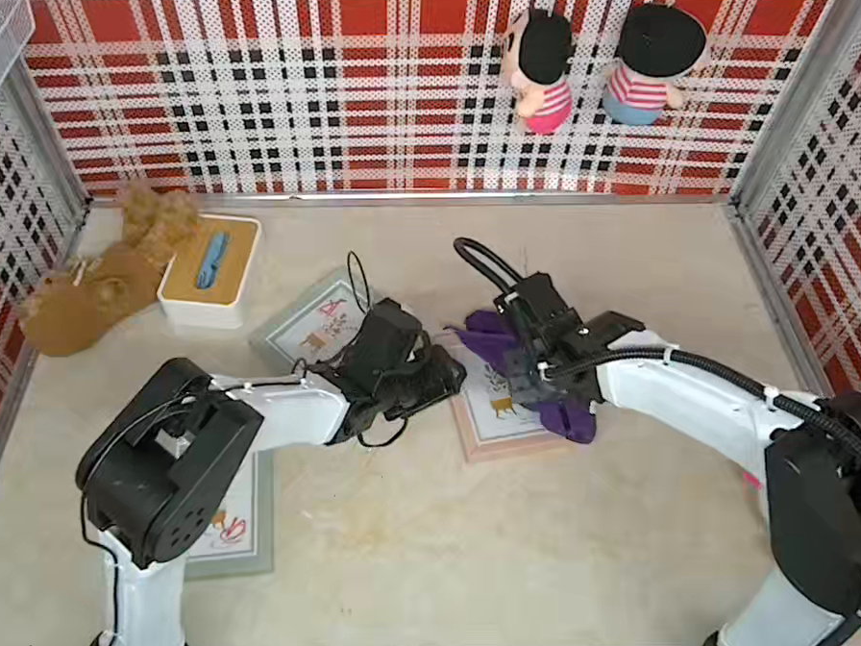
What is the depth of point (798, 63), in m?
1.07
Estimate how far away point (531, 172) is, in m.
1.27
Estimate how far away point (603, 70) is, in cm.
108.7
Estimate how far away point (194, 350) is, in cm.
104.6
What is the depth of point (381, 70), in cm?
109.4
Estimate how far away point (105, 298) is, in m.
0.97
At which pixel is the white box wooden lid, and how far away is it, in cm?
(180, 299), 105.3 cm
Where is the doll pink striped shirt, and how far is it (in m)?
(538, 46), 0.959 m
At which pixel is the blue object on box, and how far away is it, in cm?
(219, 241), 112.5 cm
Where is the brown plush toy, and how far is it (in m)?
(74, 305), 0.990 m
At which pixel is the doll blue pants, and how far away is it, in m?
(657, 42), 0.942 m
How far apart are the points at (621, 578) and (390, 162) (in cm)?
74.6
